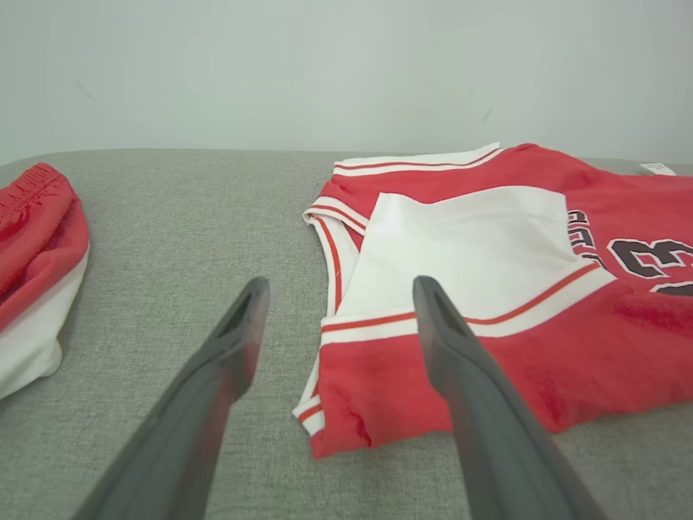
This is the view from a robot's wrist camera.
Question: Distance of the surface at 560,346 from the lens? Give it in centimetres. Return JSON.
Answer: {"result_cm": 17.0}

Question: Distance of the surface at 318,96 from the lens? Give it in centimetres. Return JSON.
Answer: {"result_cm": 50.4}

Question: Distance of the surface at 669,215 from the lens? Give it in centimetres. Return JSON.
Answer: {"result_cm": 29.0}

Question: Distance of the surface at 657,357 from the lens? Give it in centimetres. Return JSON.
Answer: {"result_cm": 15.8}

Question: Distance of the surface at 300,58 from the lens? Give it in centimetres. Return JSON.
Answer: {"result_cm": 47.2}

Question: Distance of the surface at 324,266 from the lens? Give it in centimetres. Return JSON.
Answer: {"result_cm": 22.5}

